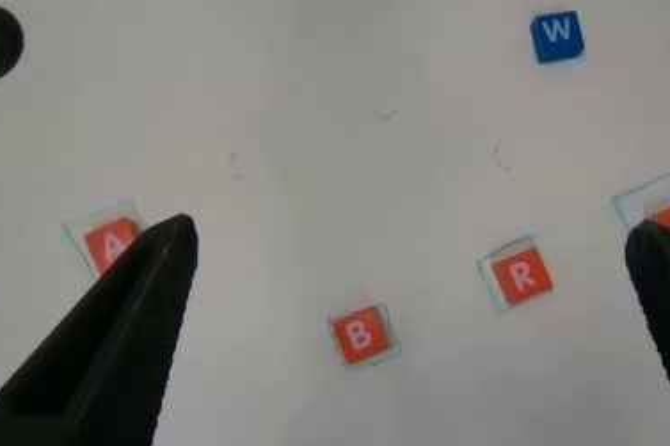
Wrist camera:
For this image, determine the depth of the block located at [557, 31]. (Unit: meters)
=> 0.401
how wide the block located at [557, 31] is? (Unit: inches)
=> 1.3
